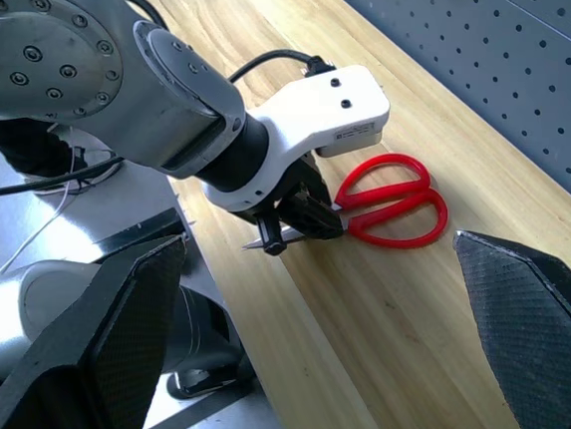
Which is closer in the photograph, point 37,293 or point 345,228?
point 37,293

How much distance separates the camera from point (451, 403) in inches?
10.00

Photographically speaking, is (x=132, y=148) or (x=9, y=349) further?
(x=9, y=349)

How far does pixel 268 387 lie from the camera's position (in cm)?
27.2

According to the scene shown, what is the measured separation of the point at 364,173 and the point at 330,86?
0.454 ft

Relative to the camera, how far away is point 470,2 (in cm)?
35.7

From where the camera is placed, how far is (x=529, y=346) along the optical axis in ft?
0.239

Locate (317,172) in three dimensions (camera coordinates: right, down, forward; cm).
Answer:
(2.3, -3.0, 28.3)

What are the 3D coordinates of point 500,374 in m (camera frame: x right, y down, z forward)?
(0.046, 0.035, 0.083)

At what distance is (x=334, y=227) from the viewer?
1.020ft

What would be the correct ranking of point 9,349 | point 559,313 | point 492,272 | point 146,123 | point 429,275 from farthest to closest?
point 429,275 > point 9,349 > point 146,123 > point 492,272 > point 559,313

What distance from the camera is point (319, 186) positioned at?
0.950 feet

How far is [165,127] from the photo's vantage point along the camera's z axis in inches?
7.56

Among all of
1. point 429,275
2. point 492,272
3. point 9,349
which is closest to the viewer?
point 492,272

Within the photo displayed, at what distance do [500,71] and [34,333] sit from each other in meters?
0.439

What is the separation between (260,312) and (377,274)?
9.7 centimetres

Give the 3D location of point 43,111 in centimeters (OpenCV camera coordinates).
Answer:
(-10.3, -4.4, 16.4)

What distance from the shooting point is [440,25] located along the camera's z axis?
40.2 centimetres

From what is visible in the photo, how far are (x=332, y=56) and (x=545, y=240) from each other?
0.299 metres

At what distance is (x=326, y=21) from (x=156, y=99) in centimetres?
39.6

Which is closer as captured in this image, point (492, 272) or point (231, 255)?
point (492, 272)

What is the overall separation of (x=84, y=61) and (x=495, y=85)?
0.363 m

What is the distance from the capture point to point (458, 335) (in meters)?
0.277
